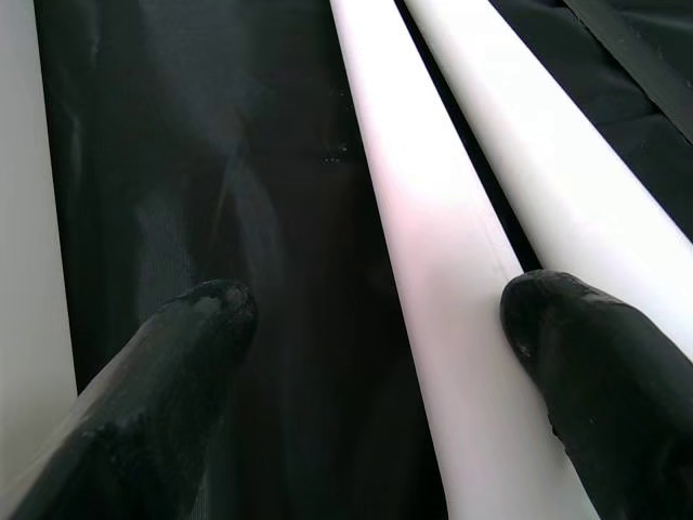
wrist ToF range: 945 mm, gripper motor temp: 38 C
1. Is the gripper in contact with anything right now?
The right finger looks to be touching or right over one of the long bars, but nothing is clearly gripped between the two fingers.
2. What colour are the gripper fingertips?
They're black, with some pale scuffing.
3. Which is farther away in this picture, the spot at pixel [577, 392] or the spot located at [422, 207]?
the spot located at [422, 207]
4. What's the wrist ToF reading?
The wrist ToF reads 945 mm.
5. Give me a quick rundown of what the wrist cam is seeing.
Two long, smooth white bars run side by side on the right, angled up the frame, with dark sheet-like material around them. There's another pale surface along the left edge. Two dark gripper fingers reach in from the bottom corners.
